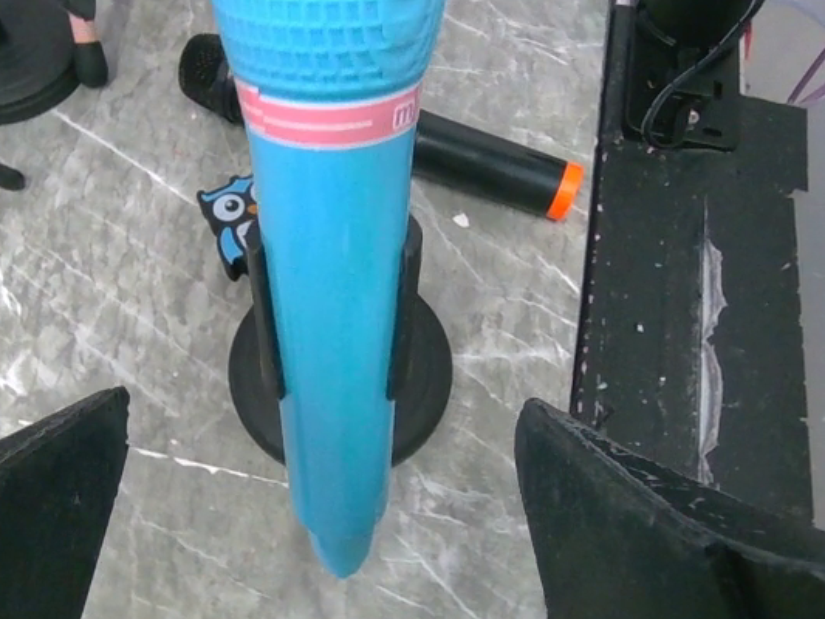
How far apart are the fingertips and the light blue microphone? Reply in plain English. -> The light blue microphone is located 8.0 centimetres from the end effector's fingertips.
